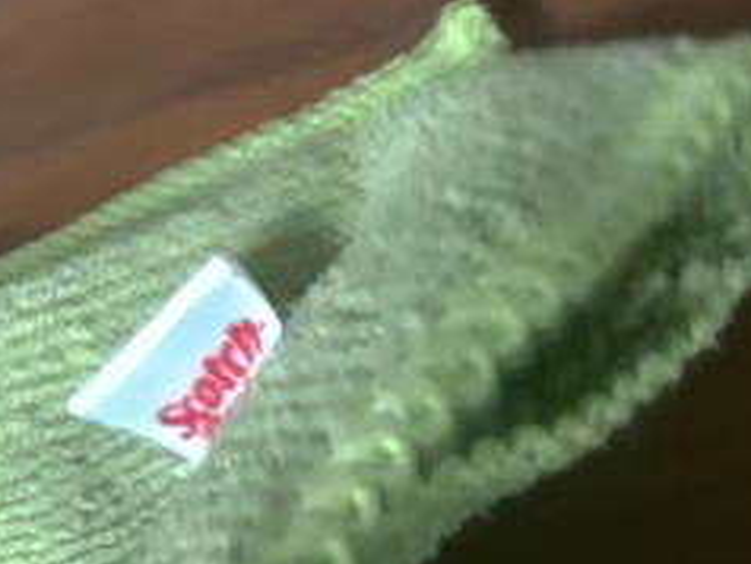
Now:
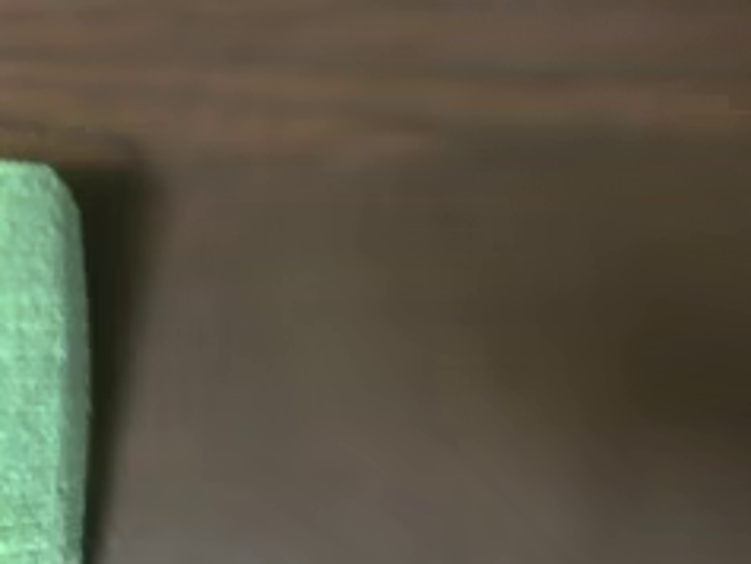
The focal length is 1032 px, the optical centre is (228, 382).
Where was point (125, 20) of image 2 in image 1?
out of view
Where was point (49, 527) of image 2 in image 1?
out of view
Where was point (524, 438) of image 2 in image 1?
out of view
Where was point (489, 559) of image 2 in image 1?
out of view
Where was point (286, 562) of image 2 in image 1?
out of view
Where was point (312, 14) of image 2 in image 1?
out of view
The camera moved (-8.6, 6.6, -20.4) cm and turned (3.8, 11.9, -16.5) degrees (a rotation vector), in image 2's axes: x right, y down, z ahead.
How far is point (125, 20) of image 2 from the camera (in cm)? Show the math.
In image 1: out of view, so can't triangulate
Depth by eye ~ 35.6 cm
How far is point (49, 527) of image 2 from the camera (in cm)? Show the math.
In image 1: out of view, so can't triangulate
Depth by eye ~ 28.5 cm
